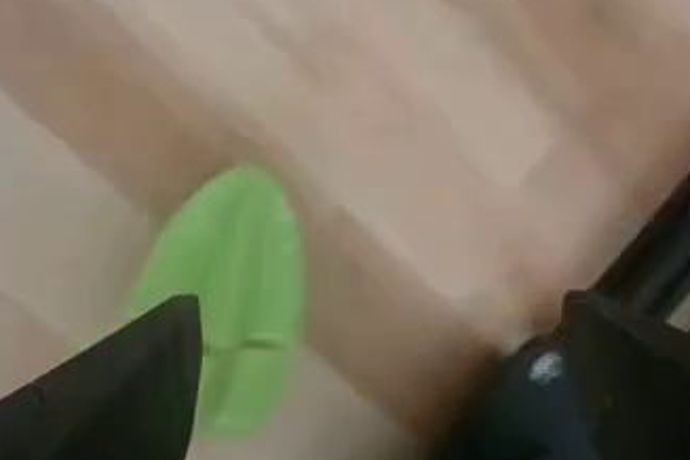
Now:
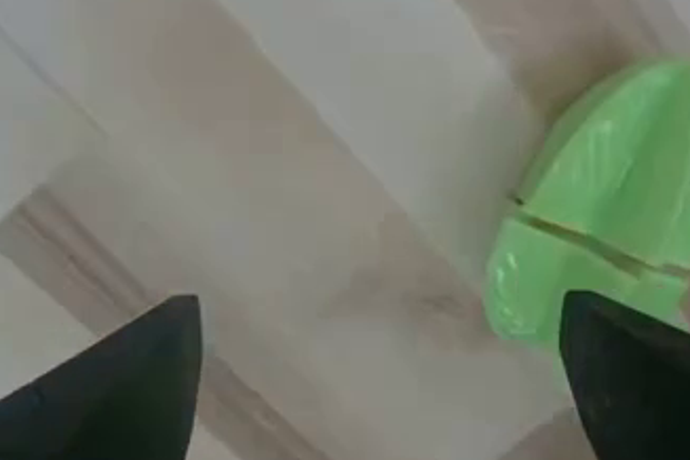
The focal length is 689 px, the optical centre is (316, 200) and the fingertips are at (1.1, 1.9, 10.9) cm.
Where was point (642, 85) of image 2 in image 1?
[204, 190]
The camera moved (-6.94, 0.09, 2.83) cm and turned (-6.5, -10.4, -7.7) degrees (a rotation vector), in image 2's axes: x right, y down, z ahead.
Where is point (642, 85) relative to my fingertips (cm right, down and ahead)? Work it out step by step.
Same point in image 1: (204, 190)
Lens distortion: small
Without the rotation = (204, 190) rotated by (6.5, 10.4, 7.7) degrees = (337, 105)
Parallax in x = 337 − 642 = -305 px
Pixels from centre = 337 − 316 = 21 px
Depth = (focal length × move right − pixels from centre × move ahead) ÷ parallax = (689 × (-6.94) − 21 × 2.83) ÷ (-305) = (-4781.66 − 59.43) ÷ (-305) = -4841.09 ÷ (-305) = 15.9 cm
Right of the camera = (x − centre x) × depth ÷ focal length = (642 − 316) × 15.9 ÷ 689 = 7.5 cm
Down from the camera = (y − centre y) × depth ÷ focal length = (85 − 200) × 15.9 ÷ 689 = -2.7 cm
From the fingertips = (right, down, depth) − fingertips = (7.5, -2.7, 15.9) − (1.1, 1.9, 10.9) = (6.4, -4.6, 5.0) cm
Would the fingertips close on that exact spot? no
